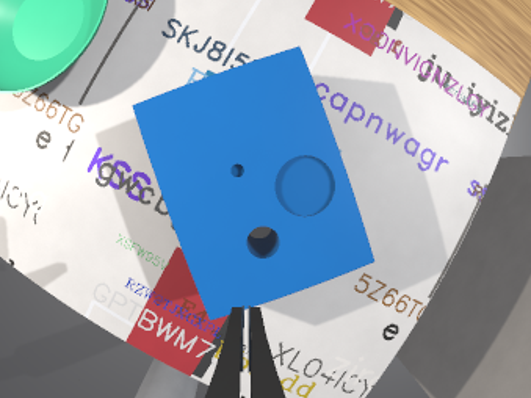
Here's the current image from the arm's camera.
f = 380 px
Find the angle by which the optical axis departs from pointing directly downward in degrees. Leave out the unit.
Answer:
5
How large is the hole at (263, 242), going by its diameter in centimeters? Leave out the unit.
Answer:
2.0
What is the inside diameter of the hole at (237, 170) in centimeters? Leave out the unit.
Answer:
0.8
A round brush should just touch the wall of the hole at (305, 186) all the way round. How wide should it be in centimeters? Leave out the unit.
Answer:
3.7
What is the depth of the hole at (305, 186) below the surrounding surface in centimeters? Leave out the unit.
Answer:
0.4
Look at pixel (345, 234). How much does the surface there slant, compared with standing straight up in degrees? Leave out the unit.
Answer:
90
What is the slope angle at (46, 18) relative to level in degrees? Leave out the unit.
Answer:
0
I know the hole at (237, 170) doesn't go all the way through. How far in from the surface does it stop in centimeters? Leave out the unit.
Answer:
0.5
